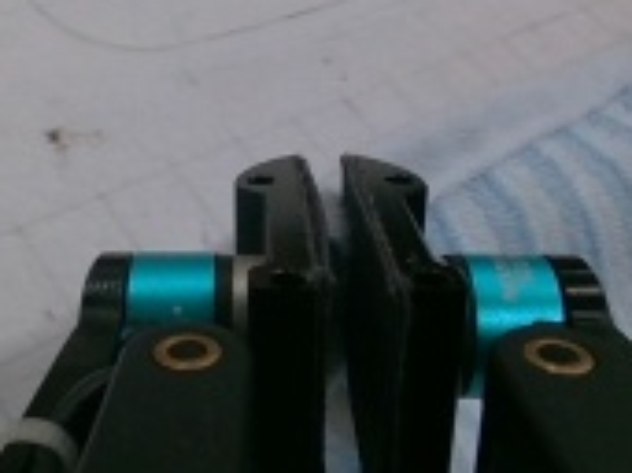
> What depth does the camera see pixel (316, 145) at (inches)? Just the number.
8.0
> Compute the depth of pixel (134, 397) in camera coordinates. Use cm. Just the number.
6.4
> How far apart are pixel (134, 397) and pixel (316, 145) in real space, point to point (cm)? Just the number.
14.5
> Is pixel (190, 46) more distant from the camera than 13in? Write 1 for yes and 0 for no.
0
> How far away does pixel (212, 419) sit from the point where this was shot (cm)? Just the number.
6.3
